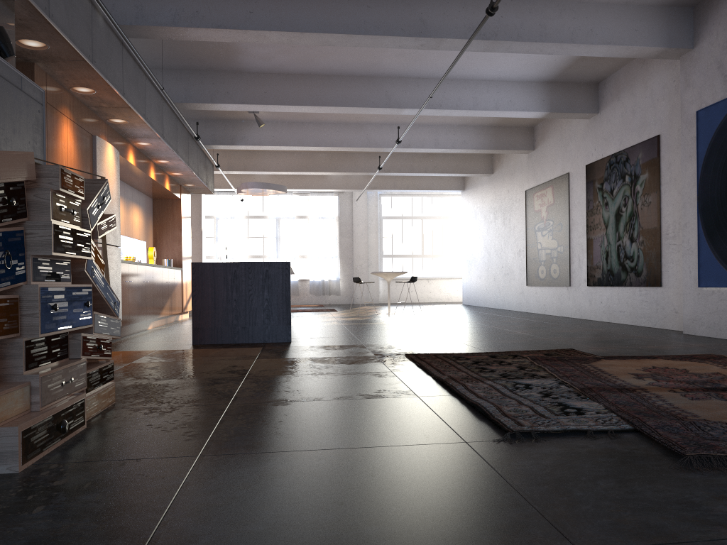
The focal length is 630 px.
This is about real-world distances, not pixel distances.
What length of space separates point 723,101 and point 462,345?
403 centimetres

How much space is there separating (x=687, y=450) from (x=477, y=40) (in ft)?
19.6

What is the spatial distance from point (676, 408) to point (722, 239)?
15.3 feet

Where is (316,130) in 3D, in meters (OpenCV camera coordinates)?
(-1.49, -3.16, 12.72)

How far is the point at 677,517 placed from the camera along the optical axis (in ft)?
5.91

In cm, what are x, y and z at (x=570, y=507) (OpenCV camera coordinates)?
(54, 67, 190)

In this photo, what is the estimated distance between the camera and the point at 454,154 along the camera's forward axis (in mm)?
16085

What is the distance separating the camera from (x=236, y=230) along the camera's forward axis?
20.8 m

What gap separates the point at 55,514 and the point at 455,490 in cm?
123

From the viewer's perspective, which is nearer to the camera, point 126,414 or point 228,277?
point 126,414

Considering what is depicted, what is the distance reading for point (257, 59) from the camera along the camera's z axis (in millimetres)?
9130

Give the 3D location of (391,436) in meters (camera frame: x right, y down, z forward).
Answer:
(0.01, 0.67, 2.80)

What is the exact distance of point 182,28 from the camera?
6.79 m

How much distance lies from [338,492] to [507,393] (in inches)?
74.5

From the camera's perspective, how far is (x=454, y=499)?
77.9 inches

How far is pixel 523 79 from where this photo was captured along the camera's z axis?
1024 centimetres

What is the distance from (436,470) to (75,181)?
220 cm

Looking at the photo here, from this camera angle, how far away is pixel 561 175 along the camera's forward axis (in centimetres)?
1198

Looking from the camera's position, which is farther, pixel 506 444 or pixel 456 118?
pixel 456 118

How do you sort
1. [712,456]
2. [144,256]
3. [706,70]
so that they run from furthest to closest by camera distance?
1. [144,256]
2. [706,70]
3. [712,456]

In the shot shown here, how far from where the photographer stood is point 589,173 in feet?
35.6

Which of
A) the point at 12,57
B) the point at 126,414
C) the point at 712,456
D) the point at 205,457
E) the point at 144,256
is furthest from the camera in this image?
the point at 144,256

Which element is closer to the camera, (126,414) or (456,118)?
(126,414)
